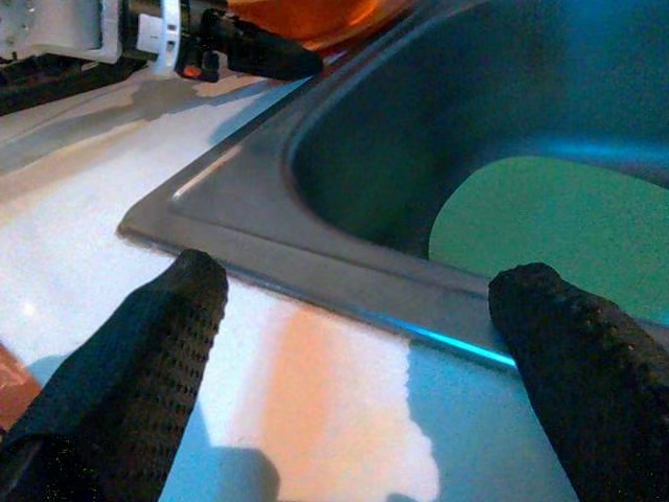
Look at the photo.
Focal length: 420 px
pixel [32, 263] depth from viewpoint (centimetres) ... 21.1
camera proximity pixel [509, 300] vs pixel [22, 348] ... pixel [509, 300]
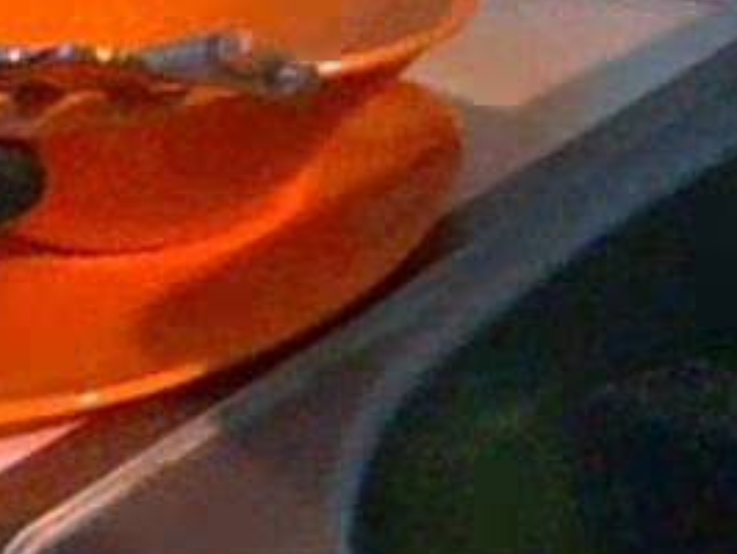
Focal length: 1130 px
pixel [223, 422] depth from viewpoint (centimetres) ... 23.0
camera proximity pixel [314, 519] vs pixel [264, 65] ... pixel [264, 65]
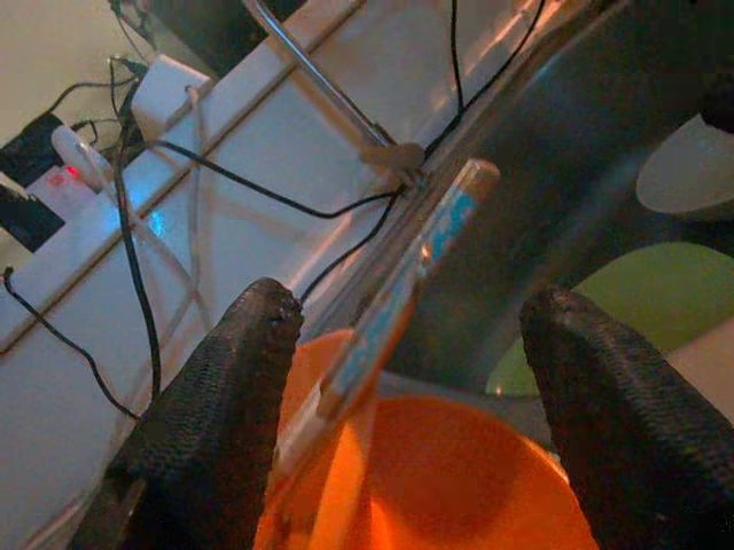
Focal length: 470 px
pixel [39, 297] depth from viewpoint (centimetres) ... 41.6
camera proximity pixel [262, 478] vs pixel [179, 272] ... pixel [262, 478]
